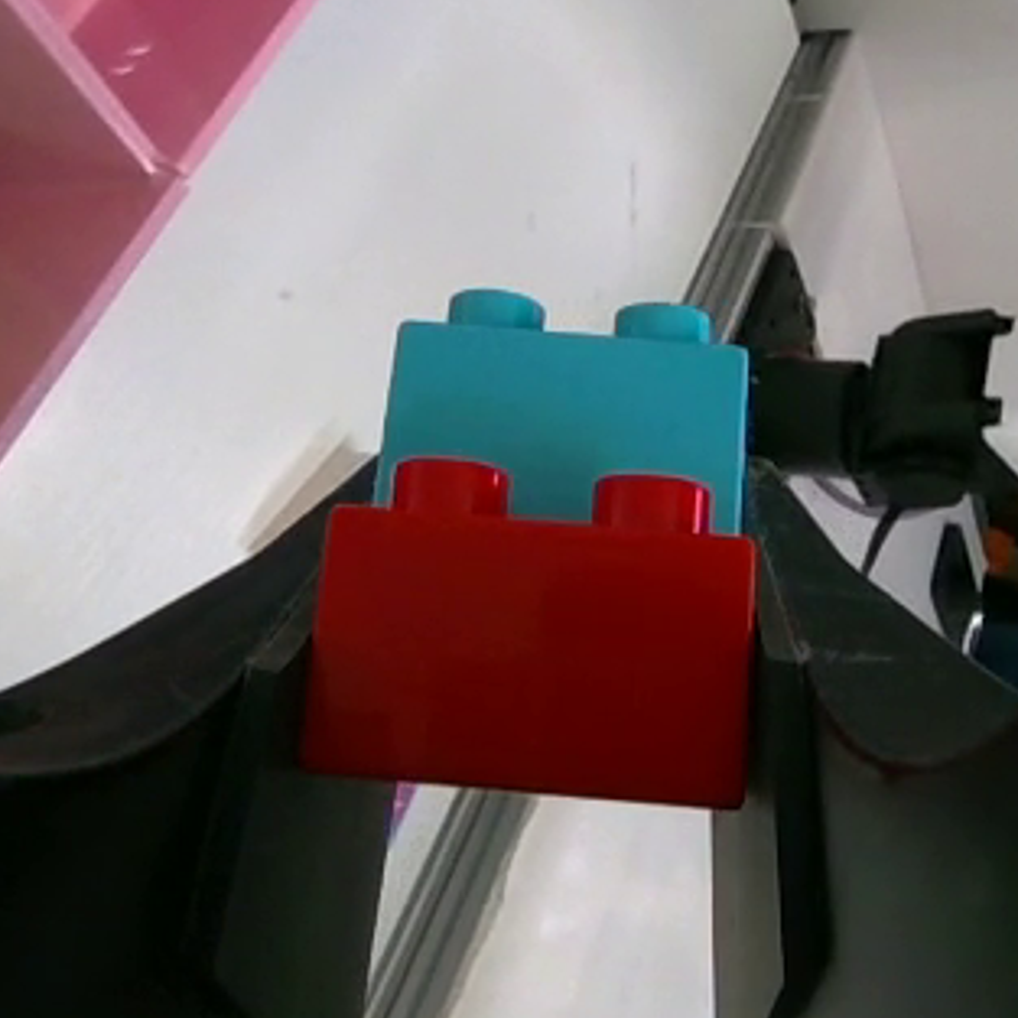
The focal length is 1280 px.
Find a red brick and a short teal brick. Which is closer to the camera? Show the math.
Red brick: at (528, 674), depth ≈ 9.1 cm
Short teal brick: at (561, 404), depth ≈ 11.2 cm
Compare the depths: 9.1 < 11.2
Closer: red brick
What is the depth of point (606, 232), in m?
0.563
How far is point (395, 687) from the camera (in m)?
0.090
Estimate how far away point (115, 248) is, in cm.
24.5
